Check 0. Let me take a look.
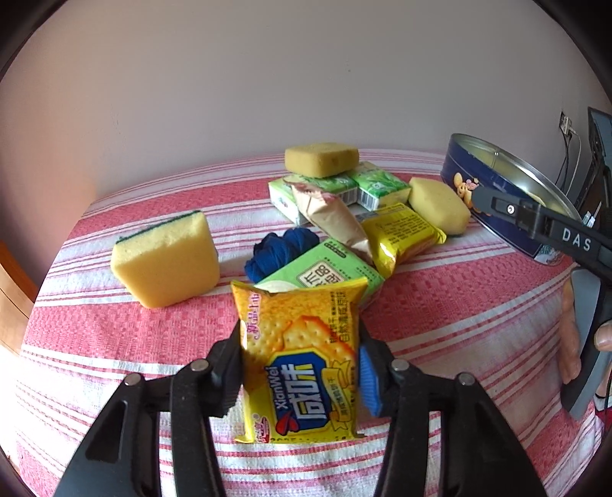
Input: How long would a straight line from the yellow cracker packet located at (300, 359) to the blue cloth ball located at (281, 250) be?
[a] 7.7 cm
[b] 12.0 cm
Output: [a]
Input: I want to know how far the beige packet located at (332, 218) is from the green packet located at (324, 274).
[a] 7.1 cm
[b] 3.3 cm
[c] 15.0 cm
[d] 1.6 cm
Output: [b]
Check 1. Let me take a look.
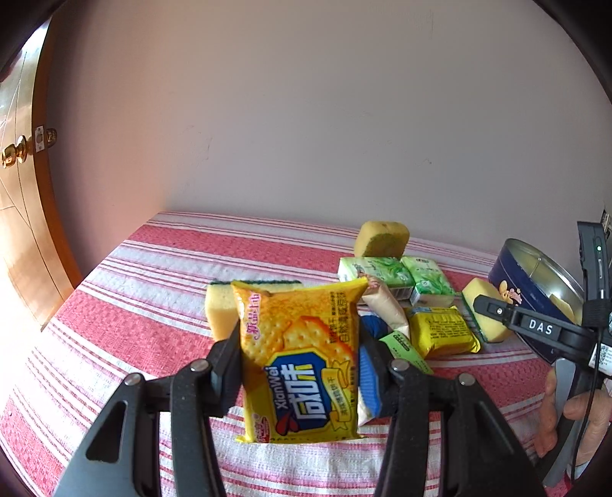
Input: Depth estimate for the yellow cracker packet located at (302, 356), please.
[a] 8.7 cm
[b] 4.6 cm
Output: [a]
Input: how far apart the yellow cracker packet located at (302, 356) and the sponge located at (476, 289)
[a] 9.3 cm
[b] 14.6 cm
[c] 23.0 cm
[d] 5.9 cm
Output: [c]
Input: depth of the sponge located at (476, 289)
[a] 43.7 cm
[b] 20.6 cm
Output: [b]
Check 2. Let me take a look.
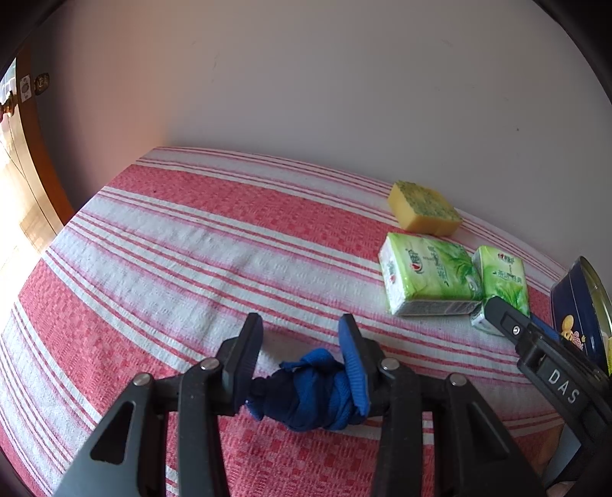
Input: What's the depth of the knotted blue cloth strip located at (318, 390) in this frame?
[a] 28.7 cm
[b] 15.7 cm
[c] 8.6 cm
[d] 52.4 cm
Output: [c]
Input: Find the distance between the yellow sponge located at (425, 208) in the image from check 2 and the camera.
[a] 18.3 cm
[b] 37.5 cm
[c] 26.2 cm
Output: [a]
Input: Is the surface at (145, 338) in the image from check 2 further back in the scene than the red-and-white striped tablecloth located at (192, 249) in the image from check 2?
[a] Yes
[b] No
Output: [b]
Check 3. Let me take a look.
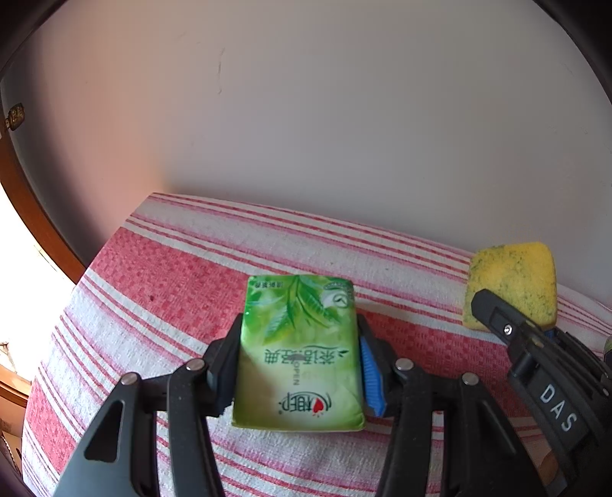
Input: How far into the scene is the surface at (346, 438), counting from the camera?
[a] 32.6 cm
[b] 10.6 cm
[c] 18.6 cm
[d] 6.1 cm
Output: [b]
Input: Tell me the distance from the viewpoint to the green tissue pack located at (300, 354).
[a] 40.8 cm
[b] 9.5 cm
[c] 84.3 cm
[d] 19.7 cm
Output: [b]
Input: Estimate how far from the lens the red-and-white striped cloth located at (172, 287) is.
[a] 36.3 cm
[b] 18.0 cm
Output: [b]
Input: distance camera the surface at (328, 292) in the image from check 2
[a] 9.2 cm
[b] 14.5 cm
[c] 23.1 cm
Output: [b]
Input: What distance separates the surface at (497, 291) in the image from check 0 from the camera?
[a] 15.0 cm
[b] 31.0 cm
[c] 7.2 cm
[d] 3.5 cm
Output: [a]
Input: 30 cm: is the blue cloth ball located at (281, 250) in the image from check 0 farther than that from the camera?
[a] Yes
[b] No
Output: [b]
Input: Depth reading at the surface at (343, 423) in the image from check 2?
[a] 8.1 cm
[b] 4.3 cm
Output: [a]
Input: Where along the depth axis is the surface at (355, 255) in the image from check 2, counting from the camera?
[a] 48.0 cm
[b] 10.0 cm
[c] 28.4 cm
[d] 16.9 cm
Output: [d]
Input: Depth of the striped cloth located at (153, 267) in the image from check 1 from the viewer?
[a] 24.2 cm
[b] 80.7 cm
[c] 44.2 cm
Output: [a]
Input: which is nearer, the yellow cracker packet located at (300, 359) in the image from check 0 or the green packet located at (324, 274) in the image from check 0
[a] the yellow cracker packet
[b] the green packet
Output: [a]
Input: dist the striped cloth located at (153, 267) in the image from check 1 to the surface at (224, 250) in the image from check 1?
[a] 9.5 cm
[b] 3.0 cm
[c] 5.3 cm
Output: [a]
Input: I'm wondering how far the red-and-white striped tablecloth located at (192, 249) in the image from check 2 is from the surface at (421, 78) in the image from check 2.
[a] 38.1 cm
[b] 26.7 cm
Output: [b]
